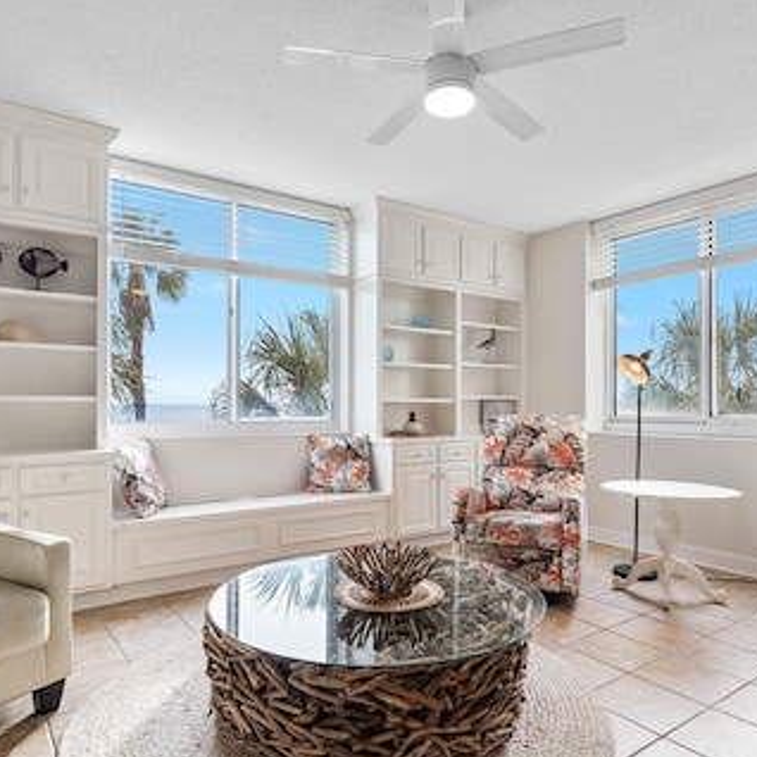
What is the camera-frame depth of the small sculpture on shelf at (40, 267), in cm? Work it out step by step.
Edge pixels: (17, 256), (69, 268)
Actual span across the view ≈ 28.2 cm
Span in the image = sqrt((69 - 17)^2 + (268 - 256)^2) = 53 px
Focal length ≈ 620 px
Distance from the camera = focal length * actual span / span in the image = 620 * 28.2 / 53 = 329.9 cm
